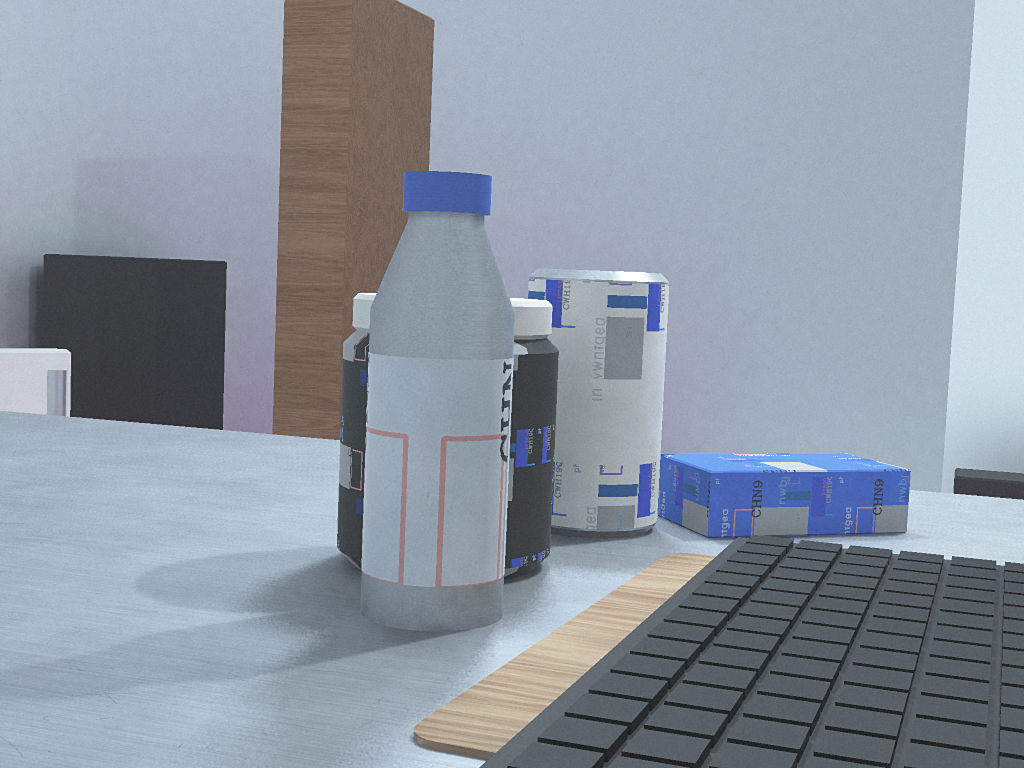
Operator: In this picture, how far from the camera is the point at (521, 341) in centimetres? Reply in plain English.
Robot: The camera is separated from the point at (521, 341) by 52.0 centimetres.
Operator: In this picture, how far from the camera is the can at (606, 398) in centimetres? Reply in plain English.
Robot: The camera is separated from the can at (606, 398) by 60.9 centimetres.
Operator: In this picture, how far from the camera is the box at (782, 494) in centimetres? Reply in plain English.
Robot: The camera is separated from the box at (782, 494) by 63.9 centimetres.
